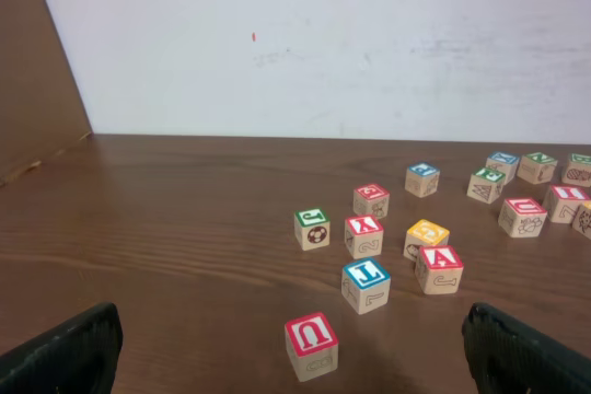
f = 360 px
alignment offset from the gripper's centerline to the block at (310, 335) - right: 1.5 centimetres, down: 12.5 centimetres
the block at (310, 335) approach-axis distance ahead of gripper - 11.1 centimetres
